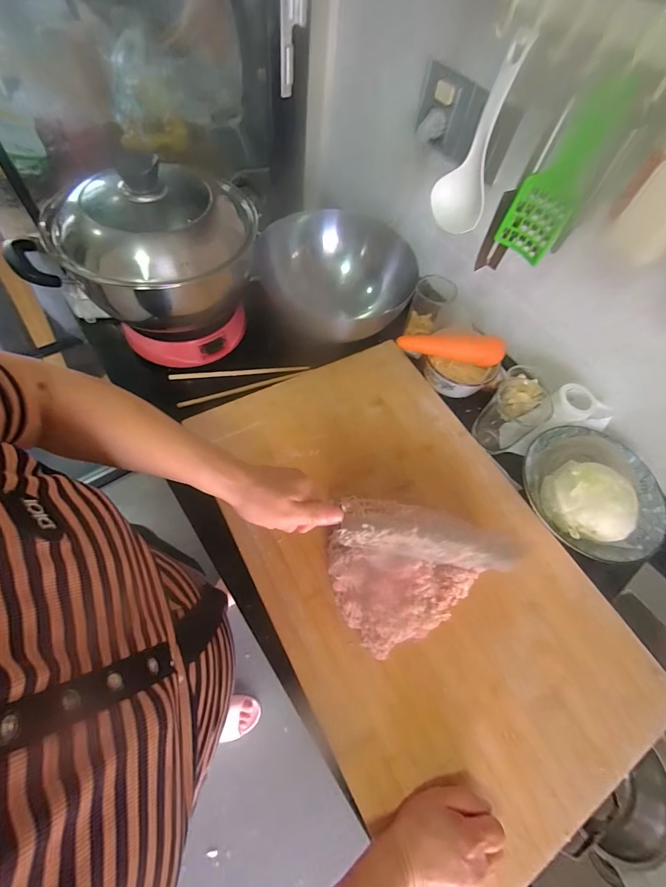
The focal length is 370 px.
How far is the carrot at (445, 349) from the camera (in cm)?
60.1
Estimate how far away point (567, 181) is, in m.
0.403
